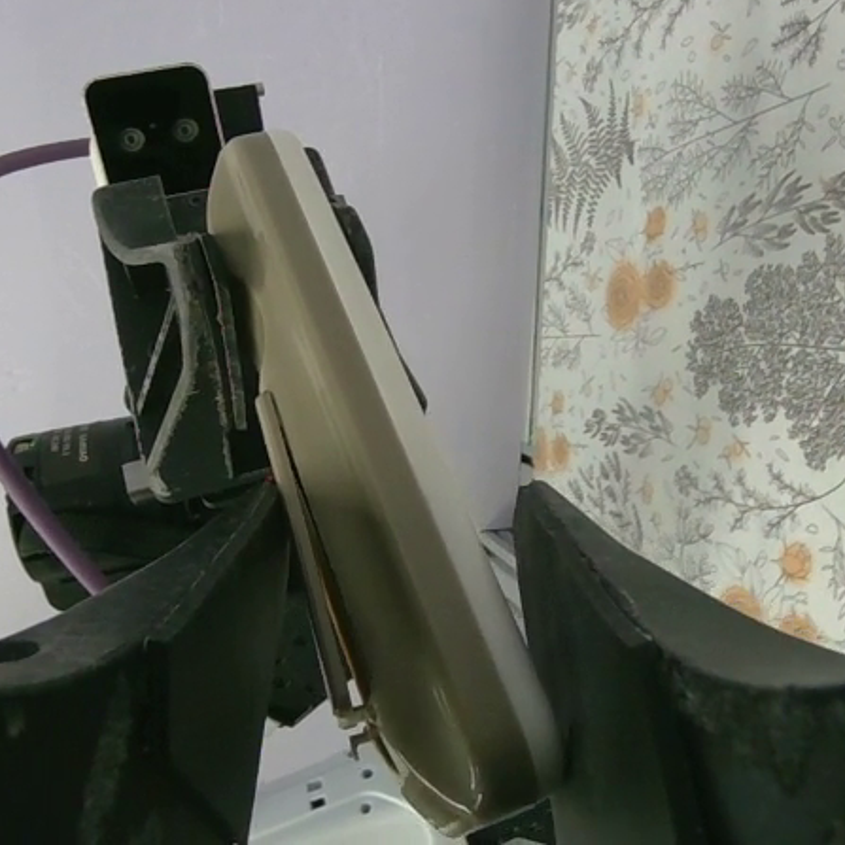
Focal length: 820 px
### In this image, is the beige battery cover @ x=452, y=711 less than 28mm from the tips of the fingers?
no

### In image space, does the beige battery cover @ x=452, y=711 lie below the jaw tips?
yes

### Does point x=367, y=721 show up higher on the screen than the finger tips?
no

